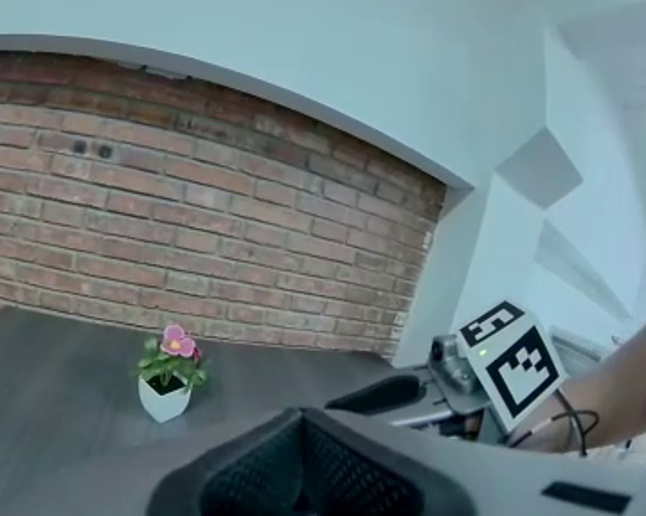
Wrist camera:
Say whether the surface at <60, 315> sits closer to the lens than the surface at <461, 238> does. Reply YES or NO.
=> YES
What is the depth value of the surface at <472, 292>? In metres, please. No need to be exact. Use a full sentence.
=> From the viewpoint of this photo, the surface at <472, 292> is 0.84 meters away.
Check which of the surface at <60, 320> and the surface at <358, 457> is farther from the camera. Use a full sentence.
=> In this photo, of the surface at <60, 320> and the surface at <358, 457>, the more distant one is the surface at <60, 320>.
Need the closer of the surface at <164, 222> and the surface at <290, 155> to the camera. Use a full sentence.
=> Weighing the surface at <164, 222> against the surface at <290, 155> for camera distance, the nearer is the surface at <164, 222>.
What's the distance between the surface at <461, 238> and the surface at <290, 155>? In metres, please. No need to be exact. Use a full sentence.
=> A straight line from the surface at <461, 238> to the surface at <290, 155> would be 0.61 meters long.
